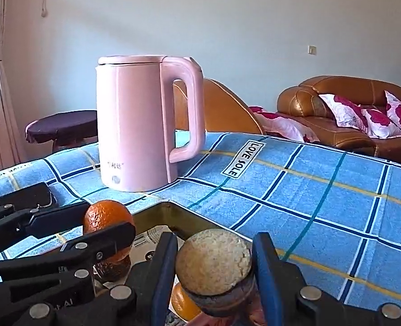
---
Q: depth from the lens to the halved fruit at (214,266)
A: 10cm.
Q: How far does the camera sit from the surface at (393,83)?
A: 284cm.
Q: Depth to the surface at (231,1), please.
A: Roughly 216cm from the viewpoint.
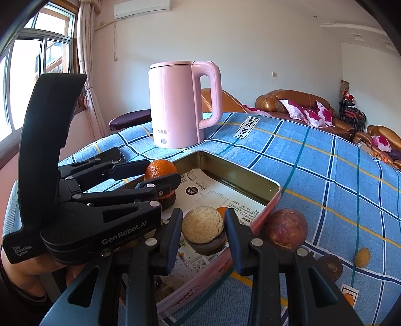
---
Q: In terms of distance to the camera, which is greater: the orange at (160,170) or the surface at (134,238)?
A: The orange at (160,170), it's more distant.
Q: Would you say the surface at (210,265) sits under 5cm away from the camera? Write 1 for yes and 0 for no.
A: 0
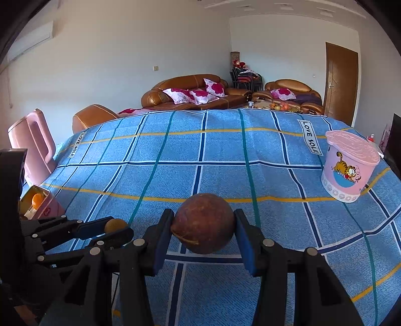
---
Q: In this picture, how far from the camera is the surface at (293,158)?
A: 25cm.
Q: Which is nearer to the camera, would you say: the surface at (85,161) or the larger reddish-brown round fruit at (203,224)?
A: Pretty sure it's the larger reddish-brown round fruit at (203,224).
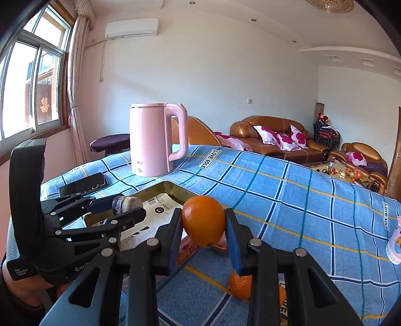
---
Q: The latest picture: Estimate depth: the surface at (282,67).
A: The depth is 242cm.
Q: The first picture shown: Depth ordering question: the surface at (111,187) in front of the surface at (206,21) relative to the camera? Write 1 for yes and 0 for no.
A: 1
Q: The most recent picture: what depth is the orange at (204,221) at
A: The camera is 10cm from the orange at (204,221).
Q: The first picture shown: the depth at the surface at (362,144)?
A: Estimated at 187cm.
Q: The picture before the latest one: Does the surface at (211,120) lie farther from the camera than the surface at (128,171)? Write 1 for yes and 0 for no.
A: 1
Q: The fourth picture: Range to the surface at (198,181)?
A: Approximately 42cm.
